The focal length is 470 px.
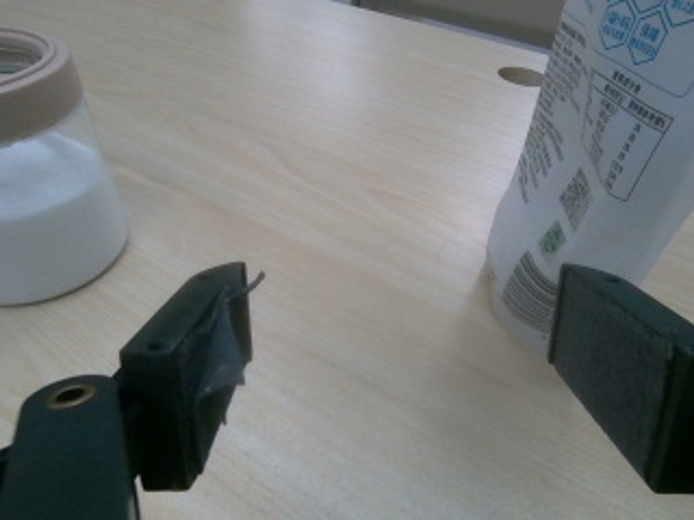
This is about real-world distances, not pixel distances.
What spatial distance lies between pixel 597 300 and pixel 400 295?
0.452 ft

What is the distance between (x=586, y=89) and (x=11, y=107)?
192mm

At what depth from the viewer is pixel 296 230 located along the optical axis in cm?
25.3

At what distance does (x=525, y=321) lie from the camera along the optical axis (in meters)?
0.189

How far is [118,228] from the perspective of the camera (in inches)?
8.86

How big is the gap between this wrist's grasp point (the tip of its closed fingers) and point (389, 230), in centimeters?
14.5

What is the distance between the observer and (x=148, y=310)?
208 millimetres

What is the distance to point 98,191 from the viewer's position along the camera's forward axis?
206 mm

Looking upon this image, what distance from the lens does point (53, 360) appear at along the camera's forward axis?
188 mm

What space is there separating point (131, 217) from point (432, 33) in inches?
15.31

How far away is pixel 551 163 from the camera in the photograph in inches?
7.11

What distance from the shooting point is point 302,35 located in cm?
47.8

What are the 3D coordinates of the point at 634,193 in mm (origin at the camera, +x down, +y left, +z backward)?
(-19, -82, -132)

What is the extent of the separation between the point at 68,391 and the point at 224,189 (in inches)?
8.88

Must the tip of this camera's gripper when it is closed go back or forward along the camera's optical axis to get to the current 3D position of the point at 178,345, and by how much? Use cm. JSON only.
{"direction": "back", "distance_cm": 4.6}

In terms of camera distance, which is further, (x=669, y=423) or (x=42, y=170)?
(x=42, y=170)

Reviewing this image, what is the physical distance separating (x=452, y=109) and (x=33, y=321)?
310 millimetres

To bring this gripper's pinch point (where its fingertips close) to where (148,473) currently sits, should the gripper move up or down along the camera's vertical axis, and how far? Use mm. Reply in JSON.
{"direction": "down", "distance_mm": 25}

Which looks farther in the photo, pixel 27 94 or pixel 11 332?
pixel 11 332

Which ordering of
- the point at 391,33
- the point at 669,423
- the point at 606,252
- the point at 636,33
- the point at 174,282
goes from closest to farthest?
the point at 669,423
the point at 636,33
the point at 606,252
the point at 174,282
the point at 391,33

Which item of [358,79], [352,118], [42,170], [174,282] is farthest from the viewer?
[358,79]

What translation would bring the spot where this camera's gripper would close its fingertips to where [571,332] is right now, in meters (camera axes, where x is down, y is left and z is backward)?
(0.008, -0.034, 0.019)

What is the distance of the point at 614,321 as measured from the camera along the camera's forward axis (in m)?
0.079

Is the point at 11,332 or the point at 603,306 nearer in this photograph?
the point at 603,306

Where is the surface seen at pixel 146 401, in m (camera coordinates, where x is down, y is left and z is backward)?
(0.020, 0.028, -0.067)

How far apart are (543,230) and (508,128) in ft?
0.662

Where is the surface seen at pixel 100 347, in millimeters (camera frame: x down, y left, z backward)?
(36, 100, -193)
